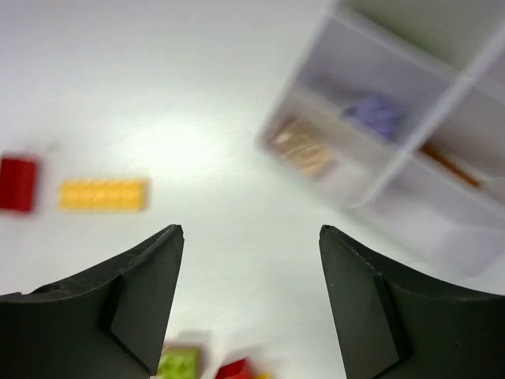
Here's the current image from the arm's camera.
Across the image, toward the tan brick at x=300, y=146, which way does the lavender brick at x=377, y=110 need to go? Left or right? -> left
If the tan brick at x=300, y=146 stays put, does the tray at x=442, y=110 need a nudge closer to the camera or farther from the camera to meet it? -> farther
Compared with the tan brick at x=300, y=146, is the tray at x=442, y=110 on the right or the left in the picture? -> right
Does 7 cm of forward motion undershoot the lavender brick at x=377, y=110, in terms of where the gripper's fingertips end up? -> yes
